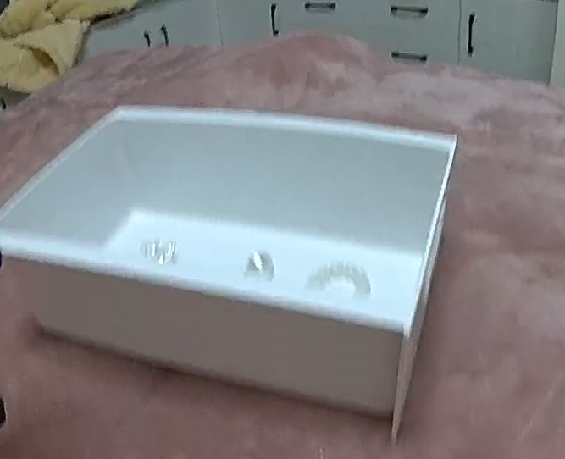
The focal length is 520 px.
* **pixel (185, 354) compared to pixel (365, 41), nearer:** pixel (185, 354)
* **proximity winner pixel (508, 437) vs pixel (323, 201):** pixel (508, 437)
* **pixel (392, 178) depth beyond pixel (347, 339):** 12.5 centimeters
* **pixel (139, 169) camera distance:** 45.3 centimeters
* **est. distance pixel (365, 41) to pixel (392, 178):** 151.7 centimeters
